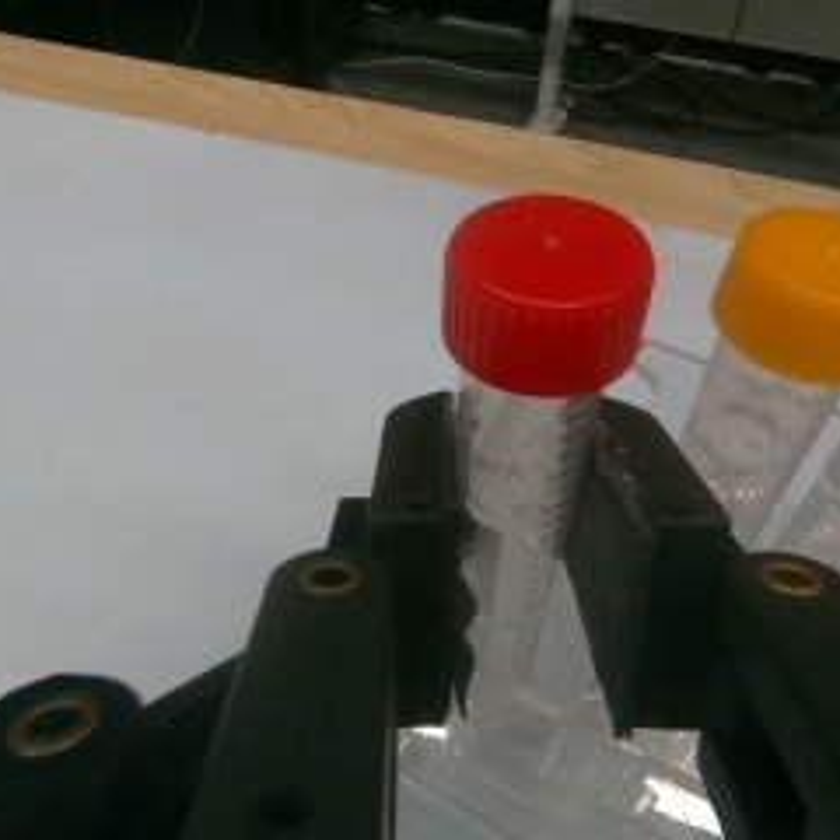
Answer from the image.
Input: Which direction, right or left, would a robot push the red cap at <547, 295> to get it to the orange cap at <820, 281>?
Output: right
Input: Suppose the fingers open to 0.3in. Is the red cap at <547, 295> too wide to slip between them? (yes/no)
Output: yes
